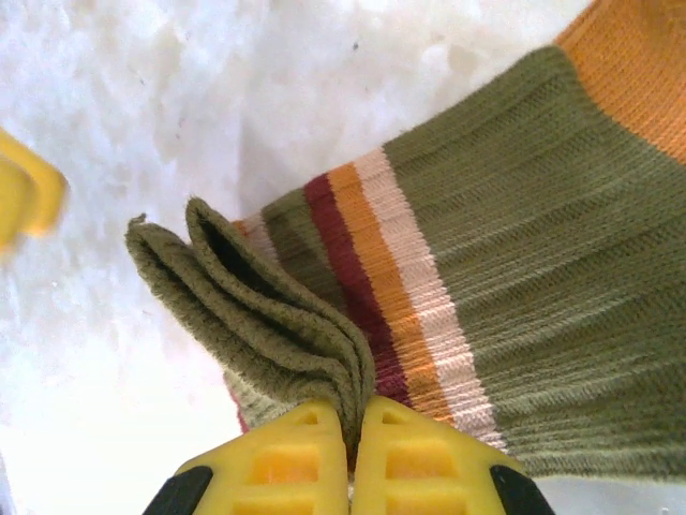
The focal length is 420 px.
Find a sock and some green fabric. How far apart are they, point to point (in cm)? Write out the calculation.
Sock: pixel (501, 249), depth ≈ 9.7 cm
Green fabric: pixel (289, 346), depth ≈ 9.6 cm
Gap in the image plane ≈ 5.3 cm
Depth gap = 9.7 - 9.6 = 0.1 cm
Distance = sqrt(gap in the image plane^2 + depth gap^2) = sqrt(5.3^2 + 0.1^2) = 5.3 cm
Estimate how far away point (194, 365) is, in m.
0.159
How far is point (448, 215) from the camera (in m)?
0.104
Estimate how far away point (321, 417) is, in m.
0.080
